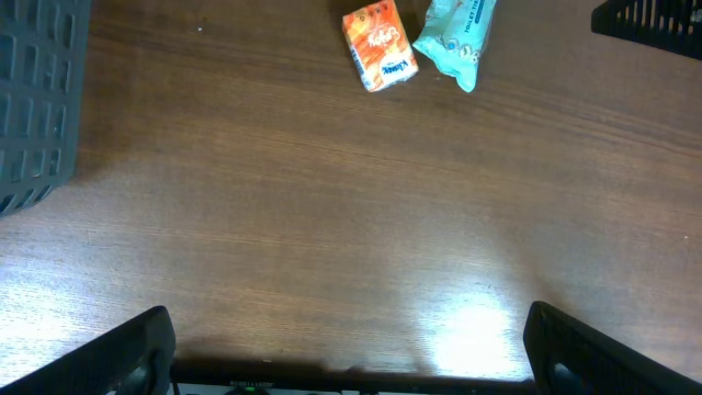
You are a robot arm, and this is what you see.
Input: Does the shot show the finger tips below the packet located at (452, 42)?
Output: Yes.
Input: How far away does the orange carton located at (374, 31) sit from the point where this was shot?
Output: 0.340 meters.
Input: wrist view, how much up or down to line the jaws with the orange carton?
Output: 0.066 meters up.
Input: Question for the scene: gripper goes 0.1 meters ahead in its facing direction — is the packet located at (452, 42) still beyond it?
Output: Yes.
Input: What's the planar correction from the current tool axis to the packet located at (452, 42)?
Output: 0.095 meters right / 0.057 meters up.
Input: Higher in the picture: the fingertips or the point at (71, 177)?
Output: The point at (71, 177).
